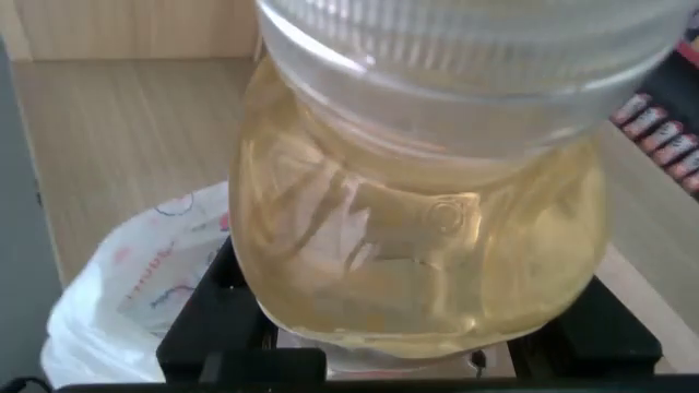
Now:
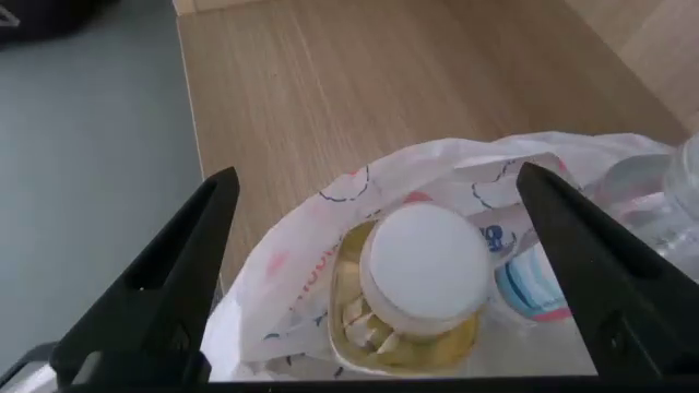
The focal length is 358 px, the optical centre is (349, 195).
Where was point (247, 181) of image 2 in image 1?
[89, 207]
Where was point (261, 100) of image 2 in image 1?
[103, 143]
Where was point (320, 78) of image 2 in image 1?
[158, 128]
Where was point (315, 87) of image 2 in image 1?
[153, 135]
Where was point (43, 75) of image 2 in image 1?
out of view
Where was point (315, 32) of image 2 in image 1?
[154, 90]
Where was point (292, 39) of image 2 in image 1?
[132, 95]
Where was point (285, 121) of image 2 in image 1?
[126, 160]
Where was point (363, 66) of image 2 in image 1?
[194, 121]
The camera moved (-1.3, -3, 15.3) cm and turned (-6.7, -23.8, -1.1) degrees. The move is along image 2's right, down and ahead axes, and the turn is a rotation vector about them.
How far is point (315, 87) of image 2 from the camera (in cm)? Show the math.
Match in image 1: (153, 135)
Lens distortion: small
Corrected for the turn = (153, 135) rotated by (6.7, 23.8, 1.1) degrees = (317, 98)
Disparity in y = 98 - 87 = 11 px
Pixels from centre = 98 - 195 = -97 px
Depth = (focal length · move down - pixels from centre · move ahead) / disparity = (358 · (-3) - (-97) · 15.3) / 11 = (-1074 - (-1484.1)) / 11 = 410.1 / 11 = 37.3 cm
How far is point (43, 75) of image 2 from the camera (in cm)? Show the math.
Match in image 1: out of view, so can't triangulate
Depth ≈ 128.6 cm
